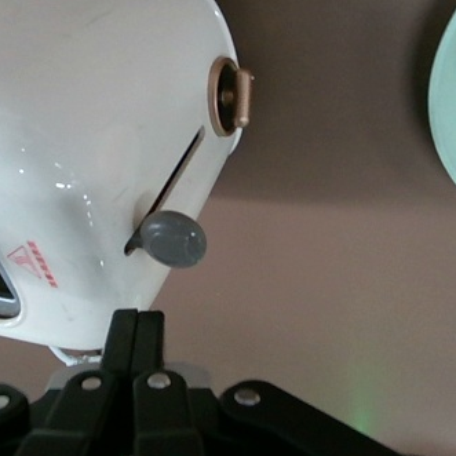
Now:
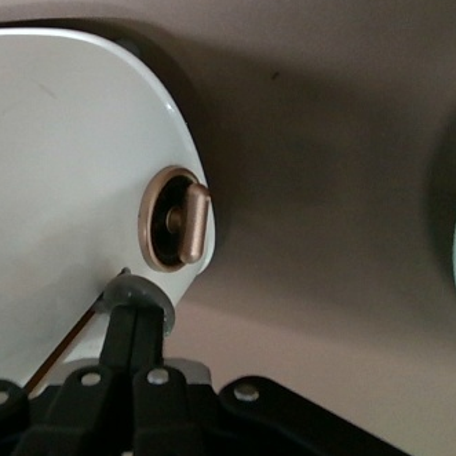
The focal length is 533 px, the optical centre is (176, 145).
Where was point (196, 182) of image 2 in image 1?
[238, 69]
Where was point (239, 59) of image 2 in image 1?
out of view
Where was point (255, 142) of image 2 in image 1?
[274, 42]
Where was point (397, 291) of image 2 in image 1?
[379, 150]
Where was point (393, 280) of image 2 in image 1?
[376, 142]
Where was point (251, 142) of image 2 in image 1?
[271, 42]
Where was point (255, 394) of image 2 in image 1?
on the gripper
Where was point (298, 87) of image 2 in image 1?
out of view
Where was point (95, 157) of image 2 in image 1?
[179, 43]
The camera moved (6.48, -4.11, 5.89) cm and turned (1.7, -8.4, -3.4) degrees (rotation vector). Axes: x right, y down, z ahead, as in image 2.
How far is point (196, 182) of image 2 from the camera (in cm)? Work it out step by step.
Same point in image 1: (238, 69)
Lens distortion: small
Without the rotation = (238, 69) rotated by (-1.7, 8.4, 3.4) degrees = (323, 89)
Disparity in x = 323 - 196 = 127 px
Pixels from centre = 323 - 176 = 147 px
Depth = (focal length × move right - pixels from centre × move ahead) / disparity = (533 × 6.48 - 147 × 5.89) / 127 = (3453.84 - 865.83) / 127 = 2588.01 / 127 = 20.4 cm
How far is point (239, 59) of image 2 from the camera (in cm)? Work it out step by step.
Same point in image 1: out of view, so can't triangulate
Depth by eye ≈ 19.8 cm
